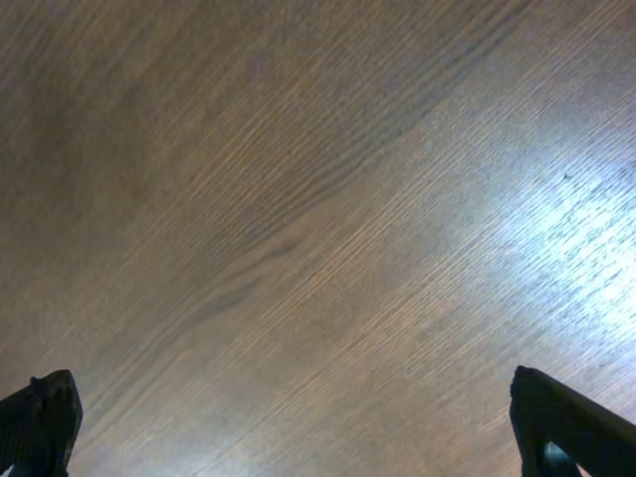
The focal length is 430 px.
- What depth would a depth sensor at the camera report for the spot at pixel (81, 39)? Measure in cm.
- Roughly 23.0 cm.
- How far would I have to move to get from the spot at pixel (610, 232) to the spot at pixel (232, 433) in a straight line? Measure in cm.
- Roughly 27.3 cm.
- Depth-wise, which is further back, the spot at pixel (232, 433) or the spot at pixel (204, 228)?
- The spot at pixel (232, 433).
